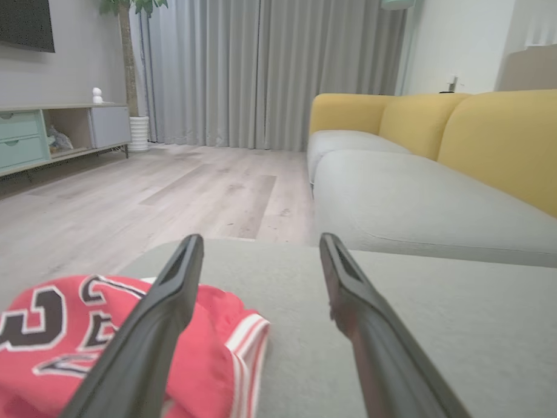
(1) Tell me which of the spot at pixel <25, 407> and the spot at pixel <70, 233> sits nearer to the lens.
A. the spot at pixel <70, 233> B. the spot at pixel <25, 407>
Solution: B. the spot at pixel <25, 407>
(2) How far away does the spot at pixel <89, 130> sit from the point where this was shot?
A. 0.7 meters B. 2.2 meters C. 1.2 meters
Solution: B. 2.2 meters
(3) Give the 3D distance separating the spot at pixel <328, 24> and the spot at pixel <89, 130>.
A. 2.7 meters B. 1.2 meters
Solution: A. 2.7 meters
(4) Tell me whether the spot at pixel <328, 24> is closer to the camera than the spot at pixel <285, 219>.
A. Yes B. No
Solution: B. No
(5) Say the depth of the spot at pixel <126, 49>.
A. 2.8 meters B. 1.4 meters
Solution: A. 2.8 meters
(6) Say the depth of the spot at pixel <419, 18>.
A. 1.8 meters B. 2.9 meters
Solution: B. 2.9 meters
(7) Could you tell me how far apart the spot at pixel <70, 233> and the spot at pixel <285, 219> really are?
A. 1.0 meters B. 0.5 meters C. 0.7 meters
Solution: A. 1.0 meters
